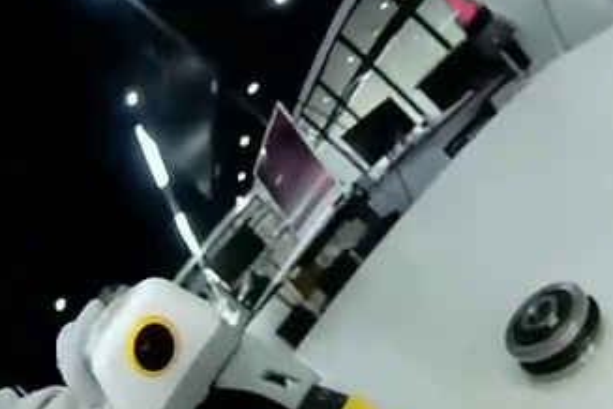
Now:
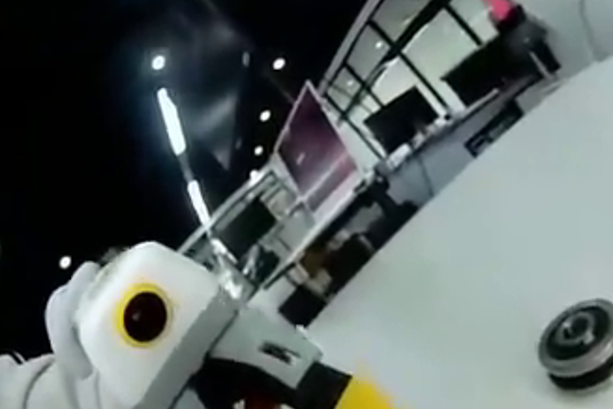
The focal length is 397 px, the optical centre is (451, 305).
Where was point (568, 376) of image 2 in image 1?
[536, 360]
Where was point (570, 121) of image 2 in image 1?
[539, 113]
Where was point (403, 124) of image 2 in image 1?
[383, 136]
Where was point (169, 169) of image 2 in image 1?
[155, 203]
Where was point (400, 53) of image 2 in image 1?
[372, 65]
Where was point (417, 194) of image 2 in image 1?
[397, 203]
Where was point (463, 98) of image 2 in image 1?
[439, 104]
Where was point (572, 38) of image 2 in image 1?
[539, 32]
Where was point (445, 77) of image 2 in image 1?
[419, 85]
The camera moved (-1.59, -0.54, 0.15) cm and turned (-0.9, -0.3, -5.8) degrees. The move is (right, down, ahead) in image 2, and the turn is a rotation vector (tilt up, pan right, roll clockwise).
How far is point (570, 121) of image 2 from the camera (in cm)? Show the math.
In image 1: (539, 113)
Lens distortion: too large to triangulate
Depth by eye ≈ 55.1 cm
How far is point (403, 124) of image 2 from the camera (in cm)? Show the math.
In image 1: (383, 136)
Lens distortion: too large to triangulate
Depth by eye ≈ 257.8 cm
